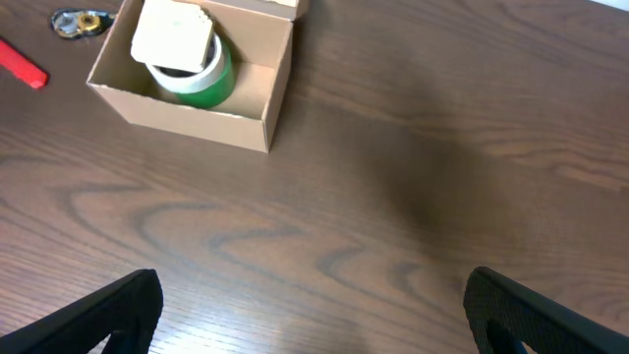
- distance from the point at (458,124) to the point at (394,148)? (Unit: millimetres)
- 108 millimetres
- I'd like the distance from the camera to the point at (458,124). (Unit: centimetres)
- 46.4 centimetres
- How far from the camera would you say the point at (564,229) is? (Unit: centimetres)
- 43.4 centimetres
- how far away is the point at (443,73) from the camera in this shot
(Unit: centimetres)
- 48.6 centimetres
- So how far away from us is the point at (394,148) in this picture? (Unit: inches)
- 17.5 inches
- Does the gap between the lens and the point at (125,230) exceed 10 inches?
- yep
